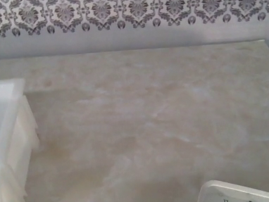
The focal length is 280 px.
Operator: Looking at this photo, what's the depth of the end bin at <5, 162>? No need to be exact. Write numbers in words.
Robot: Twenty-two centimetres
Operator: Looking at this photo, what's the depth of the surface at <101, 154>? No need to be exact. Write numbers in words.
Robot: Thirty-two centimetres
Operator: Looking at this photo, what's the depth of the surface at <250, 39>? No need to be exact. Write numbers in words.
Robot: Fifty centimetres
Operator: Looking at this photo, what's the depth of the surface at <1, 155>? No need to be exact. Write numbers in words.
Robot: Twenty-three centimetres
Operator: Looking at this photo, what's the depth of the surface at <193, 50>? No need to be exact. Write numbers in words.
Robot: Forty-eight centimetres
